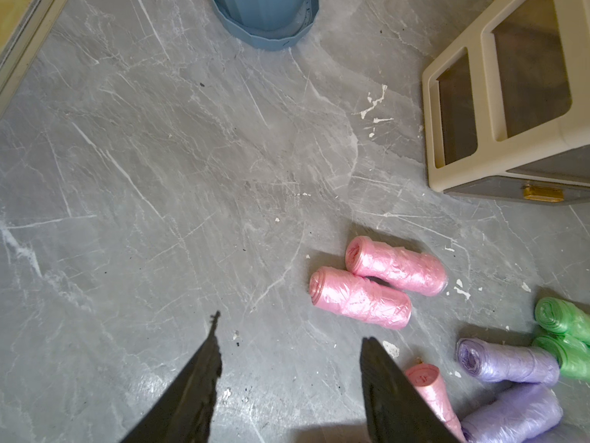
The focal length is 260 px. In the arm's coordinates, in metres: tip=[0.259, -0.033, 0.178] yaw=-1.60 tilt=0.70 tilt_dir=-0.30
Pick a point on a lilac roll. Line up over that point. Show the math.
Lilac roll: at (492, 362)
Where the gripper would land: (250, 296)
Error right in the picture ≈ 0.247 m
Error up in the picture ≈ -0.065 m
Picture right, in the arm's axes = (cos(yaw), sin(yaw)) = (cos(-1.60), sin(-1.60)) = (-0.029, -1.000)
Picture up, in the arm's axes = (-sin(yaw), cos(yaw)) = (1.000, -0.029)
Move = error right · picture right + error up · picture up = 0.247 · (-0.029, -1.000) + (-0.065) · (1.000, -0.029) = (-0.072, -0.245) m
Target = tip + move = (0.259, -0.033) + (-0.072, -0.245) = (0.187, -0.278) m
Length of the move = √((-0.072)² + (-0.245)²) = 0.255 m
Lined up already (within 0.02 m)? 0.255 ≥ 0.02, so no
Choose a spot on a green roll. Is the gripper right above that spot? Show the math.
Green roll: at (587, 364)
Where the gripper would land: (250, 296)
Error right in the picture ≈ 0.373 m
Error up in the picture ≈ -0.076 m
Picture right, in the arm's axes = (cos(yaw), sin(yaw)) = (cos(-1.60), sin(-1.60)) = (-0.029, -1.000)
Picture up, in the arm's axes = (-sin(yaw), cos(yaw)) = (1.000, -0.029)
Move = error right · picture right + error up · picture up = 0.373 · (-0.029, -1.000) + (-0.076) · (1.000, -0.029) = (-0.087, -0.371) m
Target = tip + move = (0.259, -0.033) + (-0.087, -0.371) = (0.172, -0.404) m
Length of the move = √((-0.087)² + (-0.371)²) = 0.381 m
Lined up (within 0.02 m)? 0.381 ≥ 0.02, so no
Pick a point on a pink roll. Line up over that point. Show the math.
Pink roll: at (344, 293)
Where the gripper would land: (250, 296)
Error right in the picture ≈ 0.086 m
Error up in the picture ≈ 0.004 m
Picture right, in the arm's axes = (cos(yaw), sin(yaw)) = (cos(-1.60), sin(-1.60)) = (-0.029, -1.000)
Picture up, in the arm's axes = (-sin(yaw), cos(yaw)) = (1.000, -0.029)
Move = error right · picture right + error up · picture up = 0.086 · (-0.029, -1.000) + 0.004 · (1.000, -0.029) = (0.002, -0.086) m
Target = tip + move = (0.259, -0.033) + (0.002, -0.086) = (0.261, -0.119) m
Length of the move = √(0.002² + (-0.086)²) = 0.086 m
Lined up already (within 0.02 m)? 0.086 ≥ 0.02, so no
